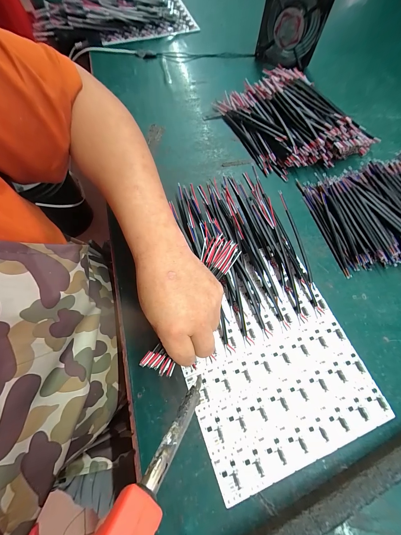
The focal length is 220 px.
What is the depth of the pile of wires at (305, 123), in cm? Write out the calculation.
Endpoints: (263, 71), (333, 165)
True size ≈ 21.2 cm
Size in pixels = √((333 − 263)² + (165 − 71)²) = 117 px
Depth = focal length × true size ÷ size in pixels = 220 × 21.2 ÷ 117 = 39.9 cm
